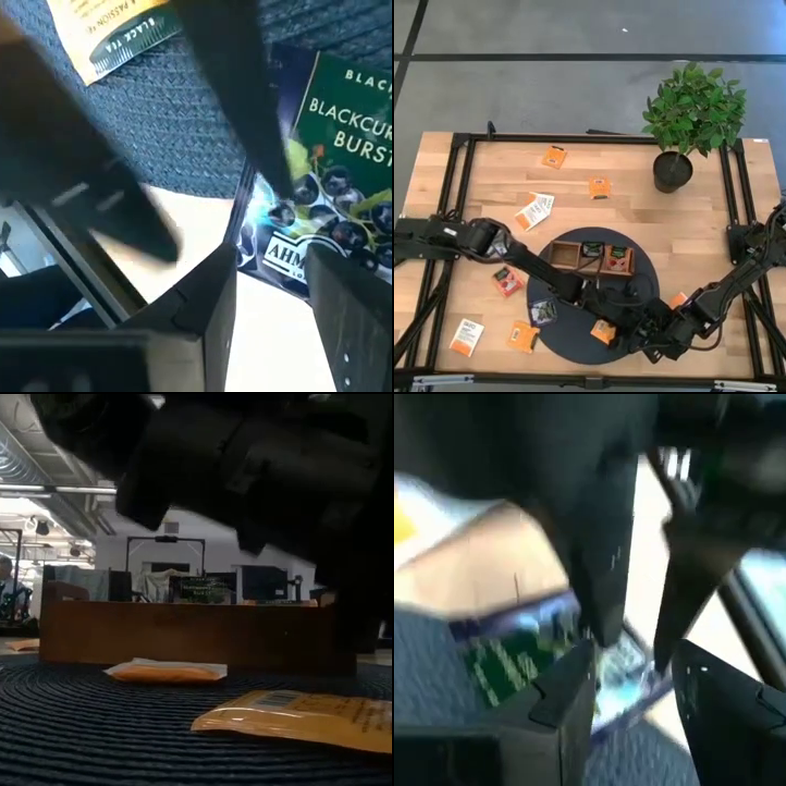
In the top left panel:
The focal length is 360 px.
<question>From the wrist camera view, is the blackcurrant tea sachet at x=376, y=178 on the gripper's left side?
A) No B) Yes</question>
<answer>A</answer>
